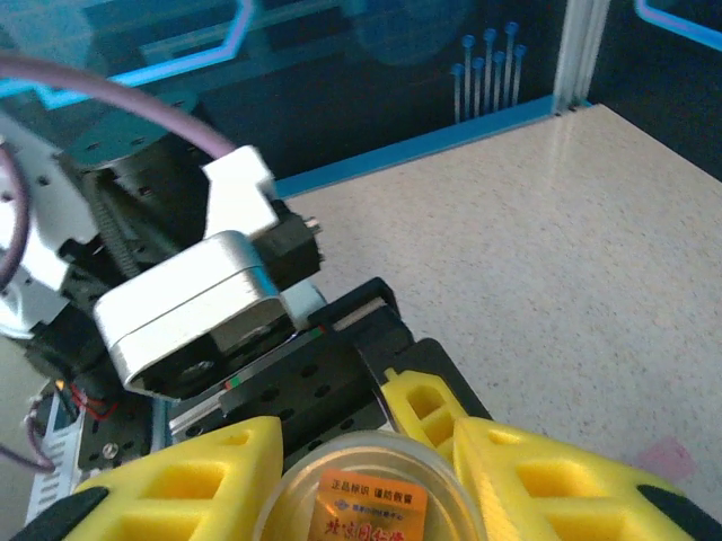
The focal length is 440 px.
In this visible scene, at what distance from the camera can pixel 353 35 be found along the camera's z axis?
0.62 metres

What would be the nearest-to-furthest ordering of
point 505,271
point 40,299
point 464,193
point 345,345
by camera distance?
point 345,345 < point 40,299 < point 505,271 < point 464,193

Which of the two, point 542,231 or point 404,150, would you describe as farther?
point 404,150

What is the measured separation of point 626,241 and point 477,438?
547 mm

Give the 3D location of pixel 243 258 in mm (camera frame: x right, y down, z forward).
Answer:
(-30, -4, 110)

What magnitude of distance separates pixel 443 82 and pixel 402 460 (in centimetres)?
73.5

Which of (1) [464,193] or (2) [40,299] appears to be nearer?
(2) [40,299]

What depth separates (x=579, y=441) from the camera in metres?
0.39

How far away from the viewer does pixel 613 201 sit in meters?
0.58

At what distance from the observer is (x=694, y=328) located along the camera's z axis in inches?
17.48

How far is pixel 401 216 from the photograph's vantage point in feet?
2.04

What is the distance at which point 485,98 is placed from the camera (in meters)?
0.76

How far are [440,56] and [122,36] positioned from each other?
44.2 centimetres

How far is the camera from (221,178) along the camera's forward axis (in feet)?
0.42

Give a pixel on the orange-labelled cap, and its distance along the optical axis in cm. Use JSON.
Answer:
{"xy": [367, 496], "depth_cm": 7.3}

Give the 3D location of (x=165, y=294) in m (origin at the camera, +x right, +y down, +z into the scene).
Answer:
(-0.048, 0.005, 0.106)

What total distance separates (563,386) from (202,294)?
40.9 centimetres

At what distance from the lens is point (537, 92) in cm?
78.1
